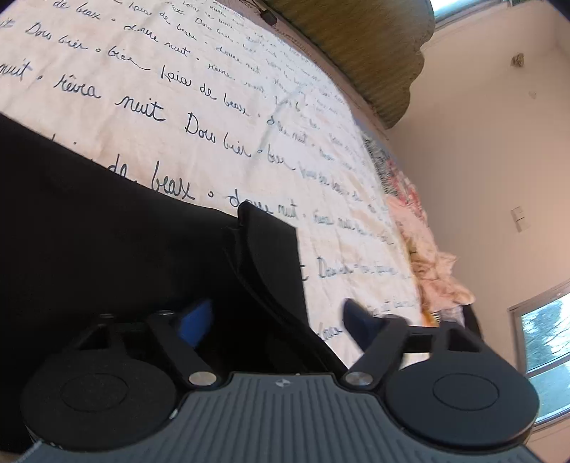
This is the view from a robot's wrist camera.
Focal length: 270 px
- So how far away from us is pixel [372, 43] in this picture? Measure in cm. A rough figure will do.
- 129 centimetres
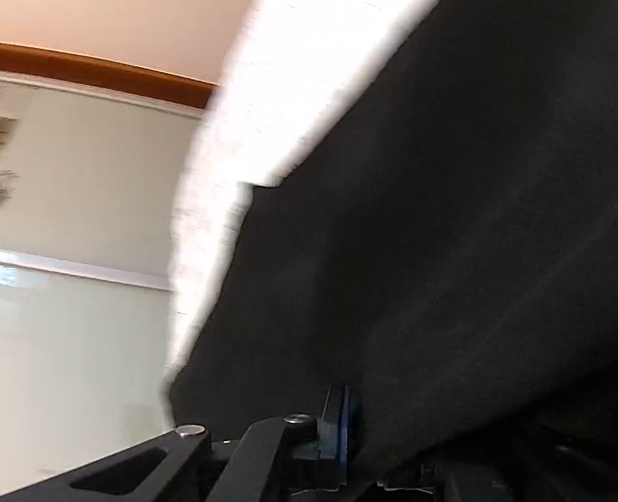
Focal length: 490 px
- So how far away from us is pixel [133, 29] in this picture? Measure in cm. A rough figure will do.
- 138 centimetres
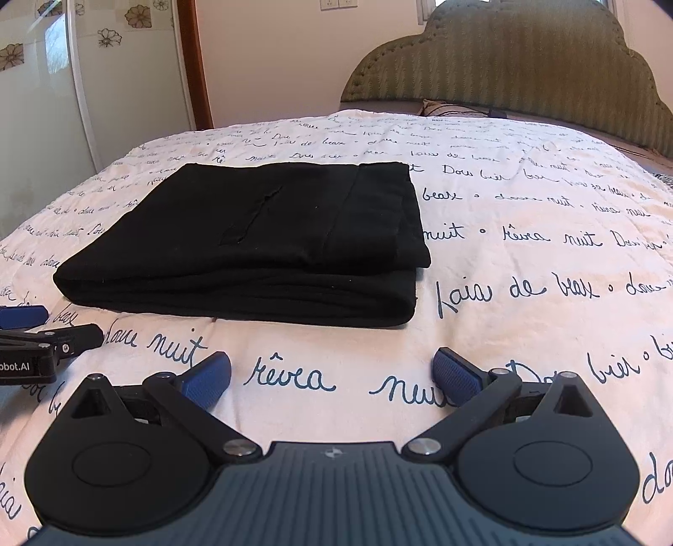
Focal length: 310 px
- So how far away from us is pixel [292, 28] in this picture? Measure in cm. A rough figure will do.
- 113 centimetres
